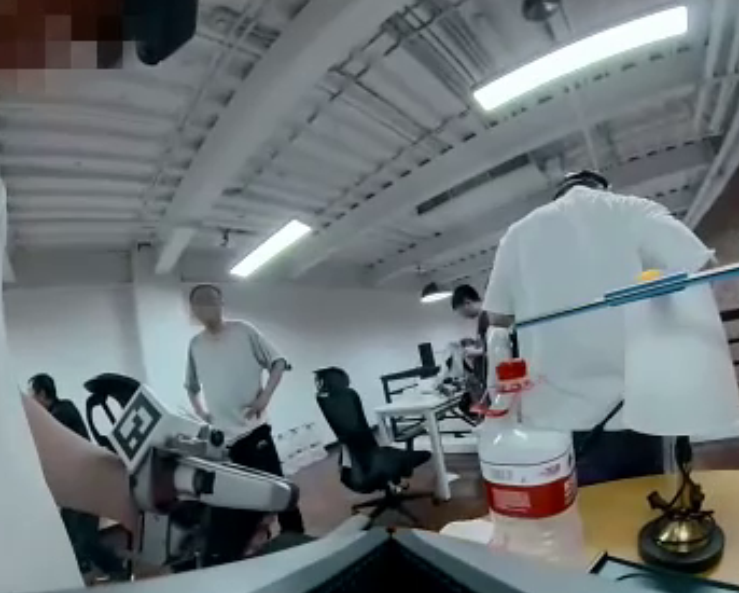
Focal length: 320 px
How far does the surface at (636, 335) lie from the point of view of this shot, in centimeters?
31.9 centimeters
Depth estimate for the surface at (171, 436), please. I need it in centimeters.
23.9 centimeters
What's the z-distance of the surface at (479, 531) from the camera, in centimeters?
36.4 centimeters
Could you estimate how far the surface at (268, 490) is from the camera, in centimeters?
20.6 centimeters
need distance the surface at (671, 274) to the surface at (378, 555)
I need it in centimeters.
37.8 centimeters
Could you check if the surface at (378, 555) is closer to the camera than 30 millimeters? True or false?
False
